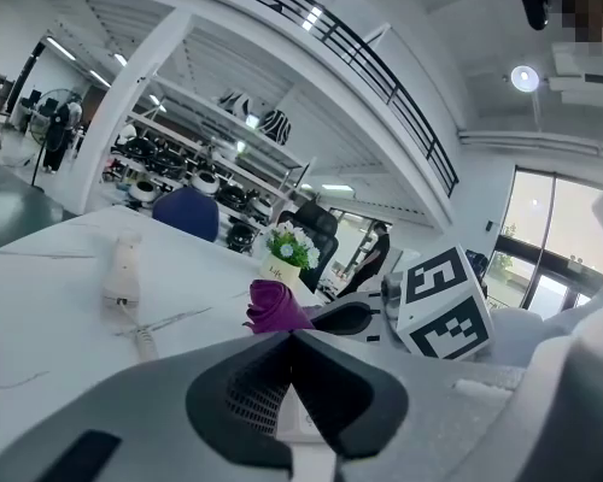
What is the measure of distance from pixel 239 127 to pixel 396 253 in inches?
141.58

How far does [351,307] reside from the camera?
8.35 inches

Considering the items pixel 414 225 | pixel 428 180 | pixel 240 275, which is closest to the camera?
pixel 240 275

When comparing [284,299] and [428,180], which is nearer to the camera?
[284,299]

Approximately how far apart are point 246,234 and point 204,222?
2.967 ft

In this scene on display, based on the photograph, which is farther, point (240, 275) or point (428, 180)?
point (428, 180)

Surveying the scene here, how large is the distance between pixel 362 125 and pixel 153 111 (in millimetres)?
2561

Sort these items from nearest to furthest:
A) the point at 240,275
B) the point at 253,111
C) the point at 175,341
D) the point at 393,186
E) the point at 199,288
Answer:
the point at 175,341 < the point at 199,288 < the point at 240,275 < the point at 253,111 < the point at 393,186

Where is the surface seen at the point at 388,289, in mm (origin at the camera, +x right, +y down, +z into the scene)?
(89, 50, 174)

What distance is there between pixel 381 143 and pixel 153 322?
8.759 ft

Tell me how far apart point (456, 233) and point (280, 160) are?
3521 mm

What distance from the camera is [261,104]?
111.24 inches

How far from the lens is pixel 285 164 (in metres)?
2.302

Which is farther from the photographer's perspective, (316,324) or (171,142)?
(171,142)

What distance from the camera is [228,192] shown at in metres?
1.879

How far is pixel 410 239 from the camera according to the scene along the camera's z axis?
3.780m

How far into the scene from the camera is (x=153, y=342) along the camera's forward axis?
148mm

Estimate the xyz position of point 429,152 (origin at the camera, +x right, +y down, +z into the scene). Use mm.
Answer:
(2359, -1597, 2768)

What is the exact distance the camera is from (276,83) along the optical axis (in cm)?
213.1

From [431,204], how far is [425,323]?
11.686 ft

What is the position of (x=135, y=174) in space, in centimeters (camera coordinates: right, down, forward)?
(-196.0, -79.7, 160.7)

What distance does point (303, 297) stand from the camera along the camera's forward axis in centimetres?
57.5

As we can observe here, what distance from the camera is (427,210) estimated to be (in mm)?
2917
